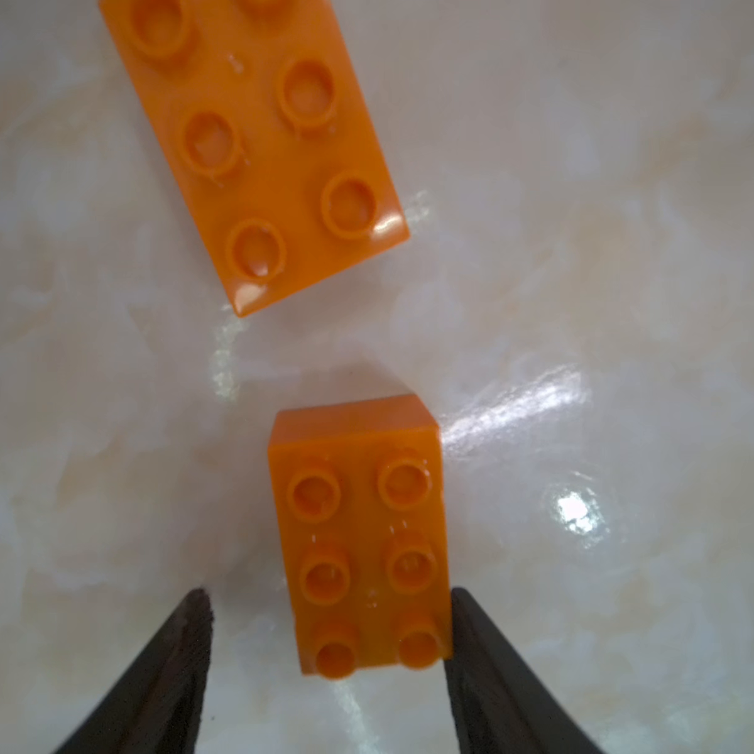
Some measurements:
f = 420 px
### In the wrist camera image, what side-to-side and up-down translation aligns the tool tip with the orange brick located at (364, 536)?
6 millimeters right and 28 millimeters up to line up with the orange brick located at (364, 536).

### camera to the orange brick located at (364, 536) distance pls
The camera is 76 millimeters from the orange brick located at (364, 536).

